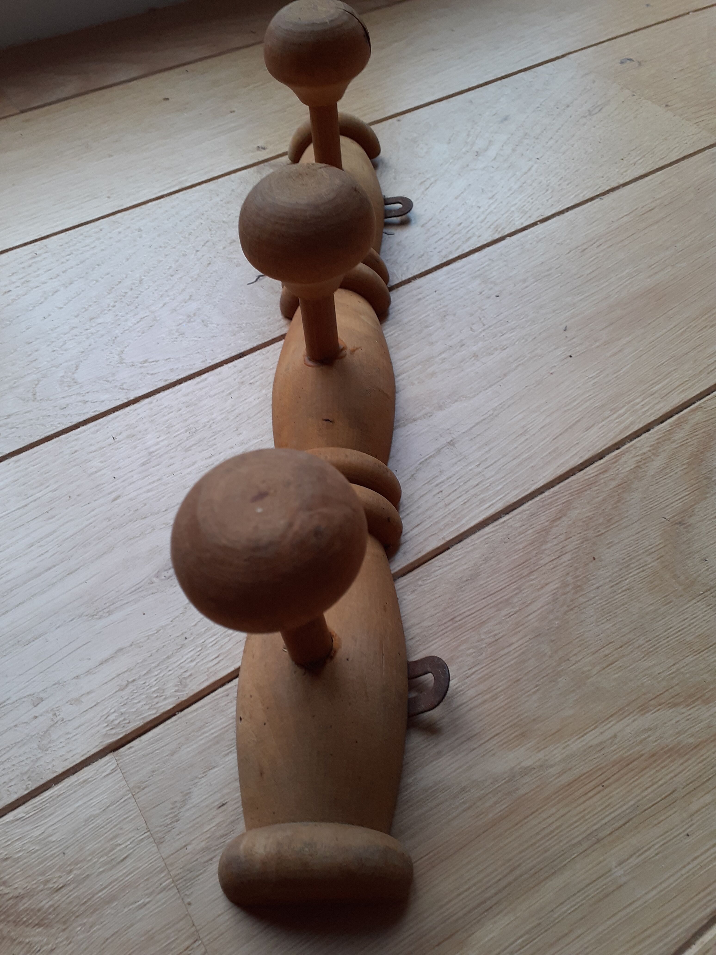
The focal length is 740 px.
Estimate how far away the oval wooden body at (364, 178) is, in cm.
42.1
